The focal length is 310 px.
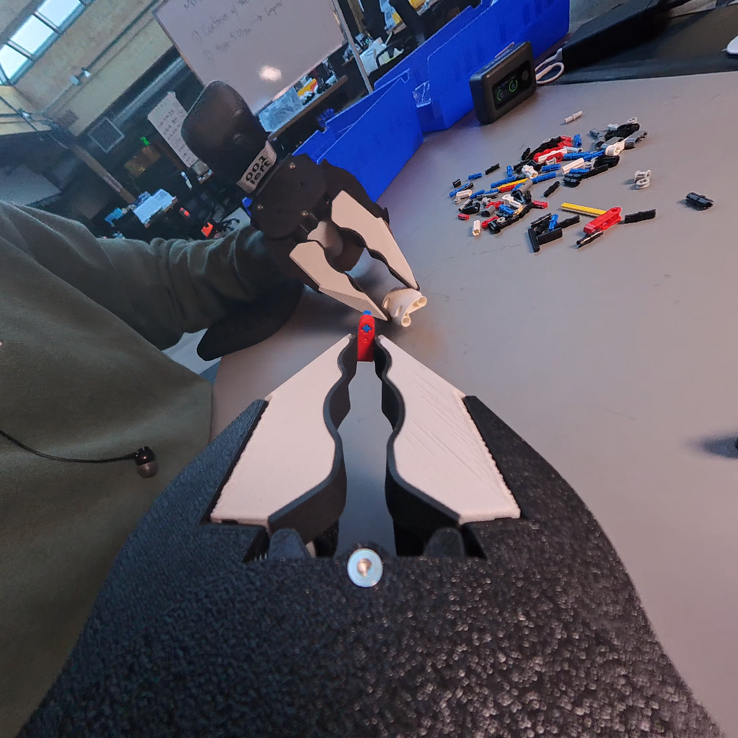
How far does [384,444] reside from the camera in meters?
0.208

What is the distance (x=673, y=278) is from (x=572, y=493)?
0.599ft

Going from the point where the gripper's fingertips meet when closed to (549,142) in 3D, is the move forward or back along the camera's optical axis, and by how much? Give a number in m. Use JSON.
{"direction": "forward", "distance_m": 0.170}

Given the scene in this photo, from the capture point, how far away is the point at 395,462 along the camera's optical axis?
0.246 ft

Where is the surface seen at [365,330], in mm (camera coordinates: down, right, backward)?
(-17, -2, -140)

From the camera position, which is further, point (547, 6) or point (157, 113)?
point (157, 113)

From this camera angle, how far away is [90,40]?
15.219 feet

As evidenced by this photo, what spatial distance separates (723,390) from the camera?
0.434 feet

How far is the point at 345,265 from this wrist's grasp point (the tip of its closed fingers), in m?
0.186

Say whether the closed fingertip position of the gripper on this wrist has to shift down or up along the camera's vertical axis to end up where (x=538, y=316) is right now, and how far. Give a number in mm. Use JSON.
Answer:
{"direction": "up", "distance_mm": 20}

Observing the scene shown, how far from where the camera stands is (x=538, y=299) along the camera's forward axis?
0.213 metres

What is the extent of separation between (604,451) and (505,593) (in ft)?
0.413

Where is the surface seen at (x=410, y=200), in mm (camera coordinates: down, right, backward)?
(-236, 58, -434)

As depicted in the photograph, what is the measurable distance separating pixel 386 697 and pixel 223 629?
0.080ft

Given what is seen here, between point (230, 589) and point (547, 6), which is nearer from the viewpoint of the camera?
point (230, 589)

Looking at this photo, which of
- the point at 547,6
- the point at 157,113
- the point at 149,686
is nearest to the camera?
the point at 149,686

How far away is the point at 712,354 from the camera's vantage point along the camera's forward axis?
142mm

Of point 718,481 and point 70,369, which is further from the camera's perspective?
point 70,369

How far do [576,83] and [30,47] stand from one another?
7.901 m

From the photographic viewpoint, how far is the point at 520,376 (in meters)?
0.185

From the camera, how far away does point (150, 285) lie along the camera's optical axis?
1.307 feet

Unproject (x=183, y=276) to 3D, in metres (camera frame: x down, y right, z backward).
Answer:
(-0.123, -0.247, -0.411)

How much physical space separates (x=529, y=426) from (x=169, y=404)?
316mm

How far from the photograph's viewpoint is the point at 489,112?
17.50 inches

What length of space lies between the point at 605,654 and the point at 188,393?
372mm

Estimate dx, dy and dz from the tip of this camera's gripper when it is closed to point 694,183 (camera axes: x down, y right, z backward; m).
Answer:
(-0.110, 0.218, -0.054)

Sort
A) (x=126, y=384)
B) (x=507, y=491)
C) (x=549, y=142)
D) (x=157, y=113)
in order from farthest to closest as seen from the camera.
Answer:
(x=157, y=113)
(x=549, y=142)
(x=126, y=384)
(x=507, y=491)
